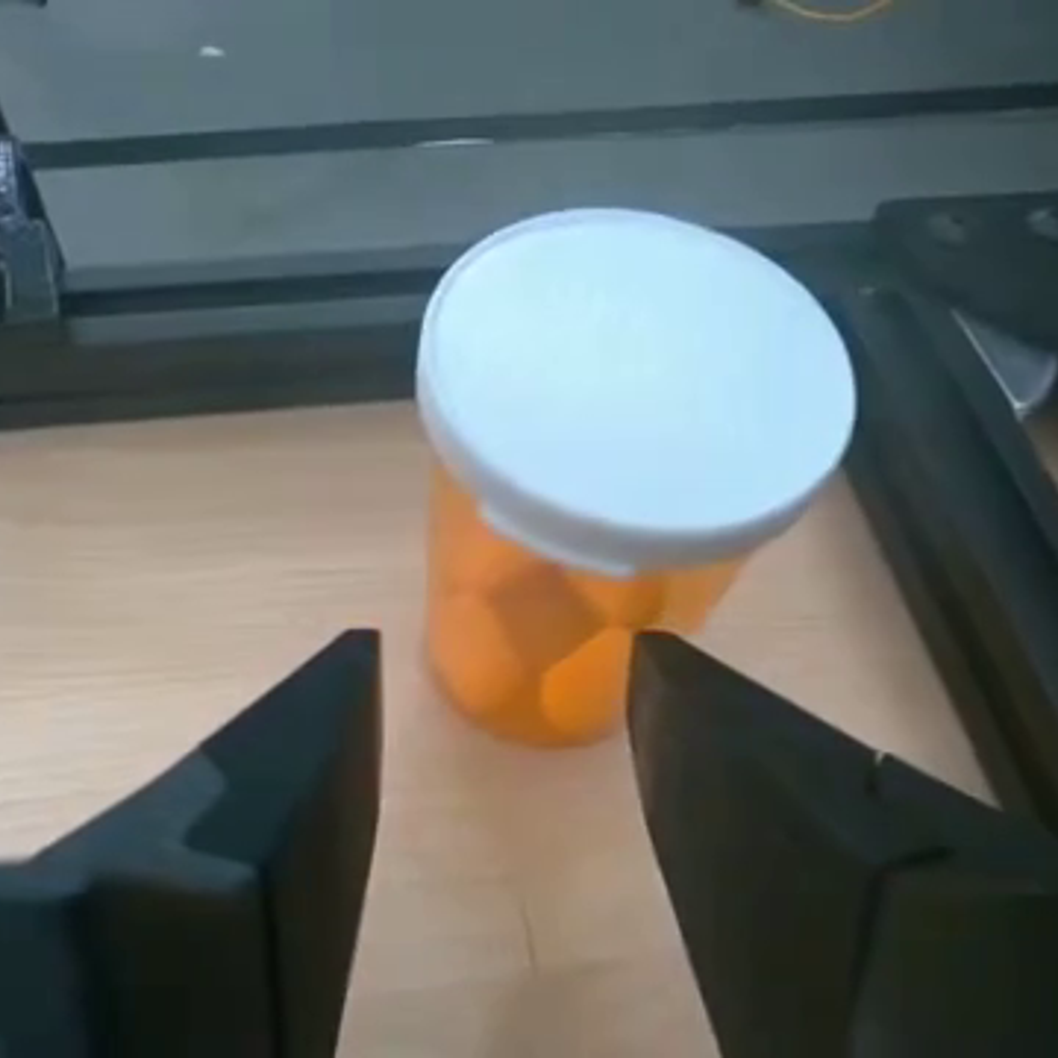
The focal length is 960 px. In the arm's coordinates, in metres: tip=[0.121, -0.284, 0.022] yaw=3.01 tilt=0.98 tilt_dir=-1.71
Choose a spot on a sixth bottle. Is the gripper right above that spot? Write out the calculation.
Sixth bottle: pixel (630, 474)
Where the gripper would land: (489, 804)
Offset right in the picture ≈ 0.010 m
Offset up in the picture ≈ 0.010 m
Picture right, in the arm's axes = (cos(yaw), sin(yaw)) = (cos(3.01), sin(3.01)) = (-0.991, 0.131)
Picture up, in the arm's axes = (-sin(yaw), cos(yaw)) = (-0.131, -0.991)
Move = offset right × picture right + offset up × picture up = 0.010 × (-0.991, 0.131) + 0.010 × (-0.131, -0.991) = (-0.011, -0.009) m
Target = tip + move = (0.121, -0.284) + (-0.011, -0.009) = (0.110, -0.293) m
Distance to move = √((-0.011)² + (-0.009)²) = 0.014 m
Lined up (within 0.02 m)? 0.014 < 0.02, so yes
